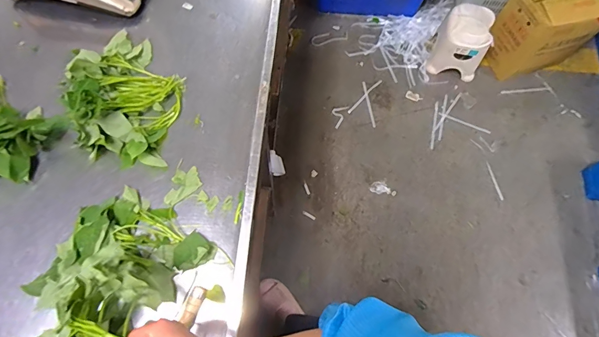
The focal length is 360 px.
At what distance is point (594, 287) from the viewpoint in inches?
55.32

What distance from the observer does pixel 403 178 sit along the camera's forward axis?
5.042 ft

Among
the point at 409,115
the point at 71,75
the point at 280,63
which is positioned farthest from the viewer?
the point at 409,115

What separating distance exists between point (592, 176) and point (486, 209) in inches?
17.46

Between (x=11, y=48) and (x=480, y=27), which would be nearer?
(x=11, y=48)

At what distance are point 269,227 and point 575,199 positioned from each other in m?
1.243

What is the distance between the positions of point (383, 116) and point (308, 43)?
1.619 feet

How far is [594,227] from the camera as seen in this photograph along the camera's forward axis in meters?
1.473

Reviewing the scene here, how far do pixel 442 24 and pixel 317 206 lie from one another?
1024 mm

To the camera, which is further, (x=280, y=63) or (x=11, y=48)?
(x=280, y=63)

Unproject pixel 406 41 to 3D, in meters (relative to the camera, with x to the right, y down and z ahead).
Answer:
(0.511, -0.609, 1.744)

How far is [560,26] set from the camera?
4.552 ft

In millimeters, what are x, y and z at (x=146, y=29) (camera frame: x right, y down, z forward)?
(-366, -332, 858)

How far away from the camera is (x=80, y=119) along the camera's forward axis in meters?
0.692

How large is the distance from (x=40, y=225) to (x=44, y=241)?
40mm

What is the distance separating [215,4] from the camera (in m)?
0.899

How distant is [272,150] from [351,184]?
0.509m

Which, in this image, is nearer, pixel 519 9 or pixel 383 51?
pixel 519 9

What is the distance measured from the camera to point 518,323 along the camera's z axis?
137.4 centimetres

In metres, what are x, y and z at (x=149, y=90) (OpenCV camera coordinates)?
(-0.327, -0.172, 0.788)

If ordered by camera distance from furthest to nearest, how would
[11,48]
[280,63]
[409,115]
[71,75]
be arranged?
[409,115], [280,63], [11,48], [71,75]

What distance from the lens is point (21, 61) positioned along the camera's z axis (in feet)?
2.694

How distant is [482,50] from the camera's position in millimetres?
1543
